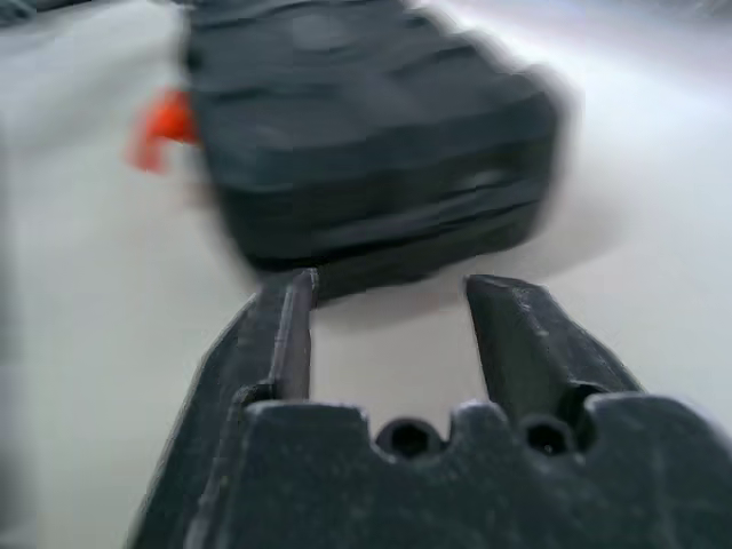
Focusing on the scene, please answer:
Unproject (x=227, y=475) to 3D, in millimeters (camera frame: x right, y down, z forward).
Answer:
(-17, 26, 57)

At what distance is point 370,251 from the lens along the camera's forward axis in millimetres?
170

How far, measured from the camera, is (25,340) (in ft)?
0.67

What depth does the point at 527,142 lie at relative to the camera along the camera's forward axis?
169mm

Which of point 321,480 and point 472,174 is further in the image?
point 472,174

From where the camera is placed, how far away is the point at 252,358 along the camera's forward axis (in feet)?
0.22

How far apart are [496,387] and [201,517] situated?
0.05 m

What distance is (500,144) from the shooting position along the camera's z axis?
16.7 cm

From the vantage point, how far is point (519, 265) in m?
0.19

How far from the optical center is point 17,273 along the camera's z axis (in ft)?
0.78

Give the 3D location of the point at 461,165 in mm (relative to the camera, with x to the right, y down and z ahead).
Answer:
(36, -37, 164)

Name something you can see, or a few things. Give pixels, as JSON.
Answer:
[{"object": "case", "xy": [366, 137]}]

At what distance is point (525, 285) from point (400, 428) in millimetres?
42

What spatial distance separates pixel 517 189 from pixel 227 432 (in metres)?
0.15

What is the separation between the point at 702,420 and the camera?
0.06 meters

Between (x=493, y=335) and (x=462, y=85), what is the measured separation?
130 mm

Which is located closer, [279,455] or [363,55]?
[279,455]

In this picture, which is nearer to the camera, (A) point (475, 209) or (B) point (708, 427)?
(B) point (708, 427)
